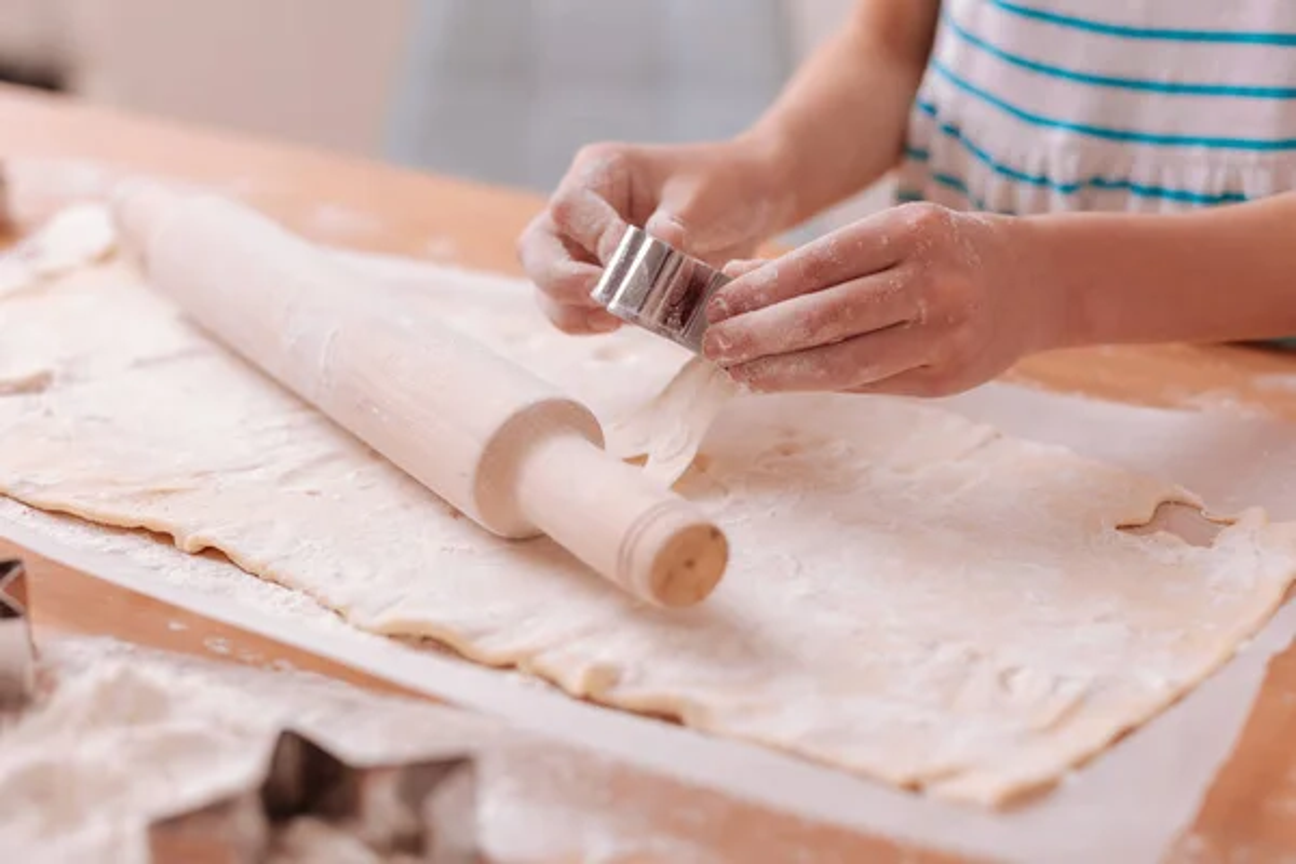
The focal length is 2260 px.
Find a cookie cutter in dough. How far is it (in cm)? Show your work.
Pixel: (657, 288)
Opposite edges: (610, 260), (705, 318)
Span in the image = sqrt((705 - 610)^2 + (318 - 260)^2) = 111 px
Physical span ≈ 4.3 cm
Depth = focal length * physical span / span in the image = 2260 * 4.3 / 111 = 87.5 cm
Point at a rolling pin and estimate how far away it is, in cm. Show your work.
Pixel: (420, 394)
Opposite edges: (113, 199), (713, 584)
Span in the image = sqrt((713 - 113)^2 + (584 - 199)^2) = 713 px
Physical span ≈ 28.6 cm
Depth = focal length * physical span / span in the image = 2260 * 28.6 / 713 = 90.7 cm
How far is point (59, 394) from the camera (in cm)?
100.5
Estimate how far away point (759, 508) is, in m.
0.915
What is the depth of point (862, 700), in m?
0.784
